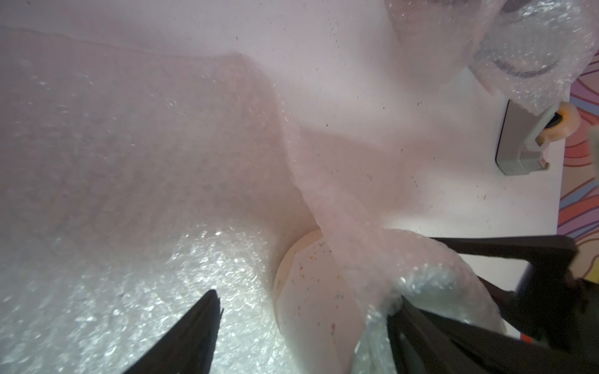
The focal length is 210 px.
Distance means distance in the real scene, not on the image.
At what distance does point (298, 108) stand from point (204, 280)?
132mm

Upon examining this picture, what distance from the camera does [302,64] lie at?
0.16 m

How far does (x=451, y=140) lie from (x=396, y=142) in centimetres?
9.8

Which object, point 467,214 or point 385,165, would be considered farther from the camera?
point 467,214

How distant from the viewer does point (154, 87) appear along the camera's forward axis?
0.398ft

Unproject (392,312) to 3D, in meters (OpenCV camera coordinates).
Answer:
(0.038, 0.048, 0.085)

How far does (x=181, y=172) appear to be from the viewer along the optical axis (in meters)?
0.13

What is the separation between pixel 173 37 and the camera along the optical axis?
12.5 centimetres

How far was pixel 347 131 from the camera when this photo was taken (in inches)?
7.22

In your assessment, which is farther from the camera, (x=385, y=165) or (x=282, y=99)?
(x=385, y=165)

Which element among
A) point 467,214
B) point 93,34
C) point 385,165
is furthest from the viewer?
point 467,214

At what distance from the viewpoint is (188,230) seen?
0.13 m

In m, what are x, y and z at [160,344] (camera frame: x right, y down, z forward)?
(-0.043, 0.046, 0.065)

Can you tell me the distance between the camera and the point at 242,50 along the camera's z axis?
0.467ft

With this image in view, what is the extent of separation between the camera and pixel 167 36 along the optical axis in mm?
123

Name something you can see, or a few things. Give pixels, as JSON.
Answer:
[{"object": "speckled mug", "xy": [301, 272]}]

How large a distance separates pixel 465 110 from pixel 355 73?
18.1 cm

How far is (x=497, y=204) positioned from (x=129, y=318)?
44.4cm
